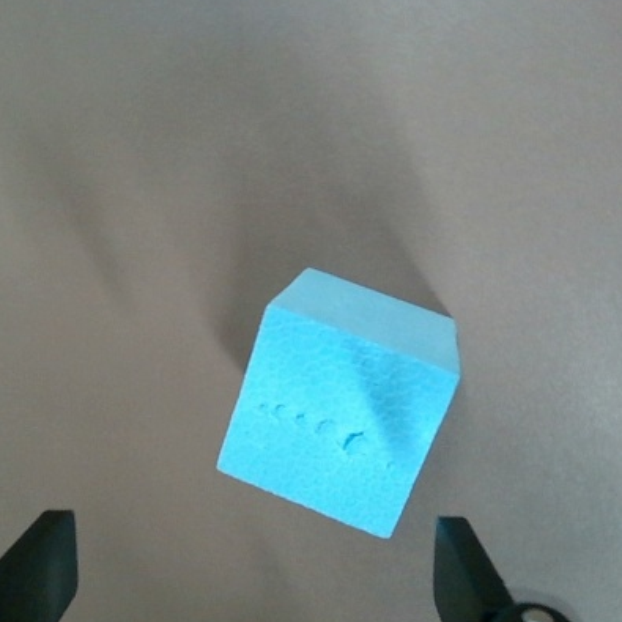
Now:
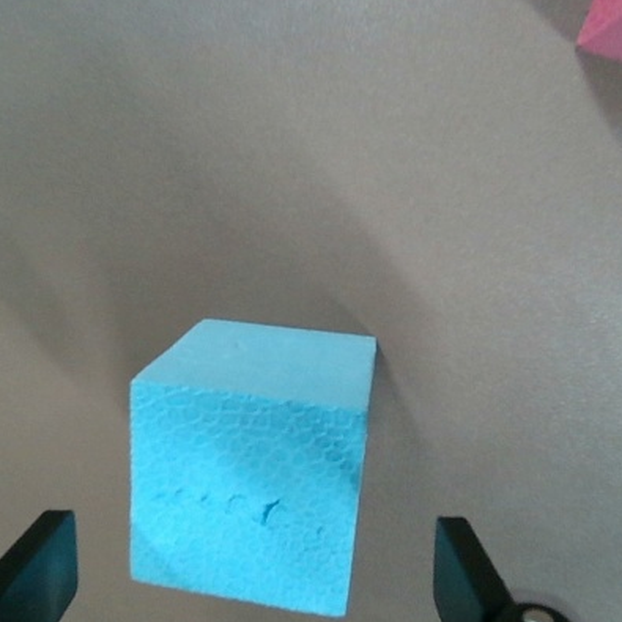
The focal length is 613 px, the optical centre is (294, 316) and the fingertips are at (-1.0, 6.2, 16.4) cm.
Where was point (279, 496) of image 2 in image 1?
[364, 428]
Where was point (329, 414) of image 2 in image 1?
[428, 372]
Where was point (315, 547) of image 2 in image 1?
[382, 476]
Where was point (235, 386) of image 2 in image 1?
[352, 330]
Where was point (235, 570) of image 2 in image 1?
[308, 481]
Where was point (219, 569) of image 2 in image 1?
[295, 477]
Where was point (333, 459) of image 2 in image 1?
[420, 408]
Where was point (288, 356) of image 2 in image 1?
[388, 317]
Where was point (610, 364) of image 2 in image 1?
out of view
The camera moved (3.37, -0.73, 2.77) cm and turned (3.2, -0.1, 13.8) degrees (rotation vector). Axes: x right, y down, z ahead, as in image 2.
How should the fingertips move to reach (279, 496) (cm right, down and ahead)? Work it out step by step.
In image 1: (364, 428)
Lens distortion: small
Corrected for the turn = (364, 428) rotated by (-3.2, 0.1, -13.8) degrees = (395, 443)
Parallax in x = 395 - 279 = 116 px
Pixels from centre = 395 - 294 = 101 px
Depth = (focal length * move right - pixels from centre * move ahead) / parallax = (613 * 3.37 - 101 * 2.77) / 116 = (2065.81 - 279.77) / 116 = 1786.04 / 116 = 15.4 cm
Right of the camera = (x - centre x) * depth / focal length = (279 - 294) * 15.4 / 613 = -0.4 cm
Down from the camera = (y - centre y) * depth / focal length = (496 - 316) * 15.4 / 613 = 4.5 cm
Offset = (right, down, depth) - fingertips = (-0.4, 4.5, 15.4) - (-1.0, 6.2, 16.4) = (0.6, -1.7, -1.0) cm
Between the fingers? maybe
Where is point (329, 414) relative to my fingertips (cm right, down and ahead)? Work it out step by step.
In image 1: (428, 372)
Lens distortion: small
Corrected for the turn = (428, 372) rotated by (-3.2, 0.1, -13.8) degrees = (443, 372)
Parallax in x = 443 - 329 = 114 px
Pixels from centre = 443 - 294 = 149 px
Depth = (focal length * move right - pixels from centre * move ahead) / parallax = (613 * 3.37 - 149 * 2.77) / 114 = (2065.81 - 412.73) / 114 = 1653.08 / 114 = 14.5 cm
Right of the camera = (x - centre x) * depth / focal length = (329 - 294) * 14.5 / 613 = 0.8 cm
Down from the camera = (y - centre y) * depth / focal length = (414 - 316) * 14.5 / 613 = 2.3 cm
Offset = (right, down, depth) - fingertips = (0.8, 2.3, 14.5) - (-1.0, 6.2, 16.4) = (1.8, -3.9, -1.9) cm
Between the fingers? no
